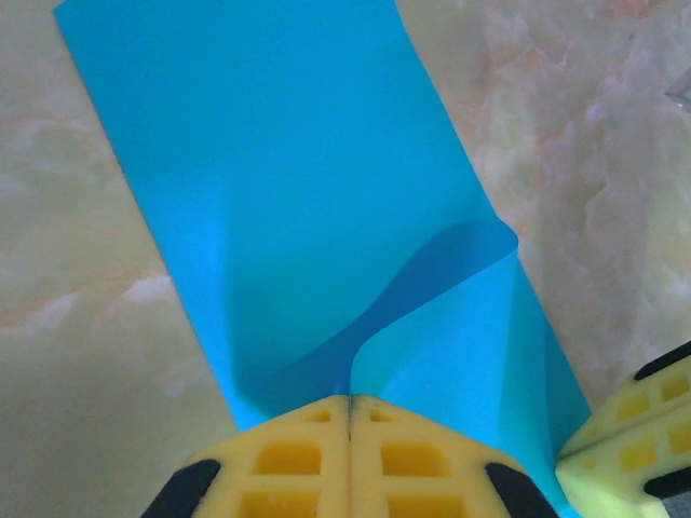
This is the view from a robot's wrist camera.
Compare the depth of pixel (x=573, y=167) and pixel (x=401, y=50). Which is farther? Pixel (x=573, y=167), I'd say.
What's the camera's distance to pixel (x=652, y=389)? It's roughly 11.7 cm from the lens.
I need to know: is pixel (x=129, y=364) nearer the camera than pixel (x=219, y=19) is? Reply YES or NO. YES.
